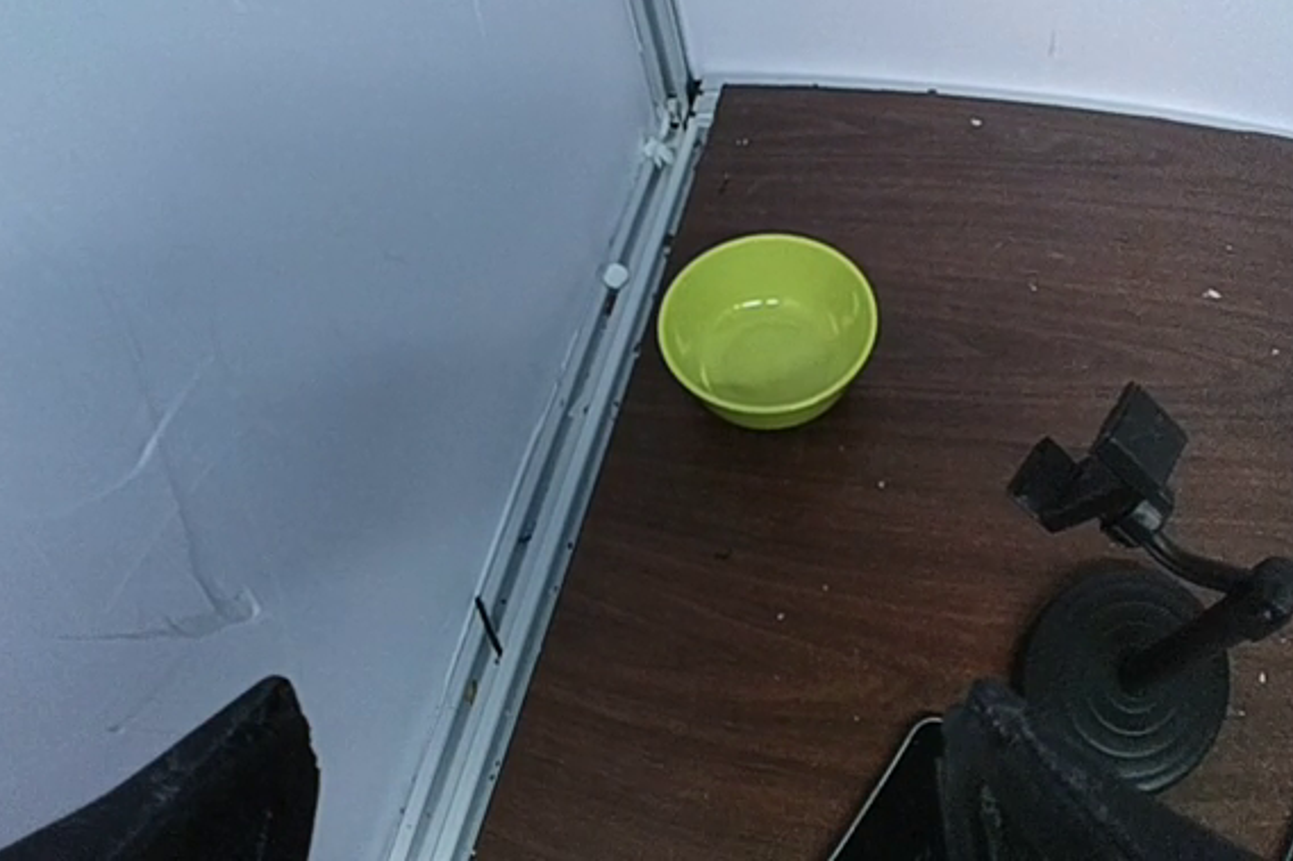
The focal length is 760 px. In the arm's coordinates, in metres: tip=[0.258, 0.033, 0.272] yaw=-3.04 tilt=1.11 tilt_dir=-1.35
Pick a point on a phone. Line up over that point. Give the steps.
Phone: pixel (901, 821)
Where the gripper would land: (755, 815)
Gap right in the picture ≈ 0.064 m
Gap up in the picture ≈ -0.010 m
Picture right, in the arm's axes = (cos(yaw), sin(yaw)) = (cos(-3.04), sin(-3.04)) = (-0.995, -0.101)
Picture up, in the arm's axes = (-sin(yaw), cos(yaw)) = (0.101, -0.995)
Move = gap right × picture right + gap up × picture up = 0.064 × (-0.995, -0.101) + (-0.010) × (0.101, -0.995) = (-0.065, 0.003) m
Goal = tip + move = (0.258, 0.033) + (-0.065, 0.003) = (0.193, 0.036) m
Distance to move = √((-0.065)² + 0.003²) = 0.065 m
Already lined up (within 0.02 m)? 0.065 ≥ 0.02, so no
